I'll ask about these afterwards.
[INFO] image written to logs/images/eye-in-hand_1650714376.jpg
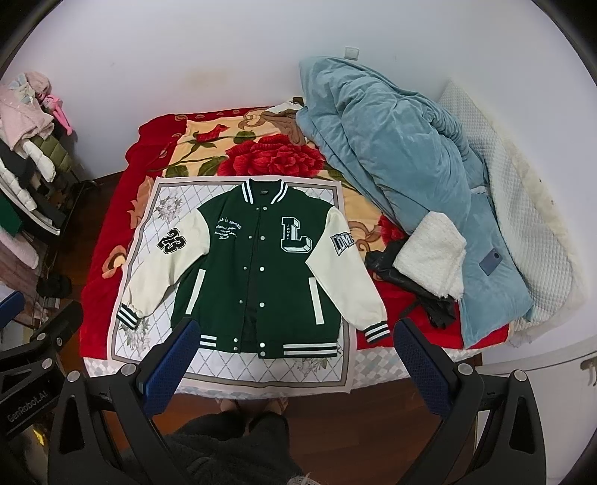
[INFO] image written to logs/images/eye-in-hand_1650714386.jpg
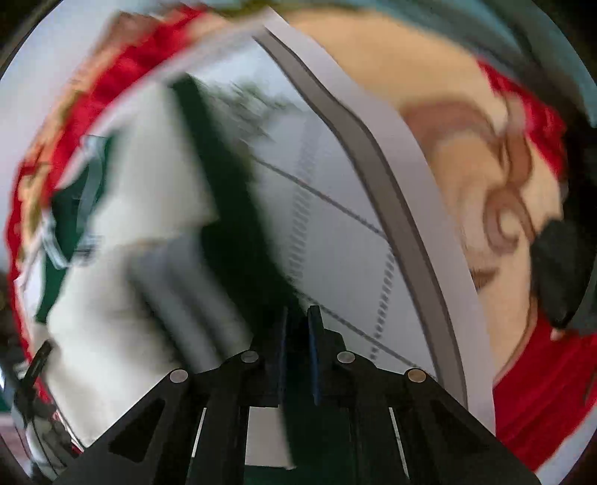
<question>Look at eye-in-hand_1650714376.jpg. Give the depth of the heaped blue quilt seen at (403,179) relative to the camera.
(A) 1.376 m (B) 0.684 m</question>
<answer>(B)</answer>
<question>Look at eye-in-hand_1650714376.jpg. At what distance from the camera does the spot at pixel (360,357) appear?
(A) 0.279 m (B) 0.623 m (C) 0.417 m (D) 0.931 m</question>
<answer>(B)</answer>
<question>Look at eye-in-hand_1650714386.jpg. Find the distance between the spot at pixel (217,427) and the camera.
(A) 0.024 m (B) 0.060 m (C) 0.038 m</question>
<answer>(C)</answer>
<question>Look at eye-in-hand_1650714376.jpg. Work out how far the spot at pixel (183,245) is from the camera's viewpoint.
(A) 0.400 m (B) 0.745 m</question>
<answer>(B)</answer>
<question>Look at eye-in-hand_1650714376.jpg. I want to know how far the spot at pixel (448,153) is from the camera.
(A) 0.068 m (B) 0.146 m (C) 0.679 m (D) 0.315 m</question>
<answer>(C)</answer>
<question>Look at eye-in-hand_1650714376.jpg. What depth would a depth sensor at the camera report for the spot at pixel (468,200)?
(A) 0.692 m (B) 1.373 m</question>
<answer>(A)</answer>
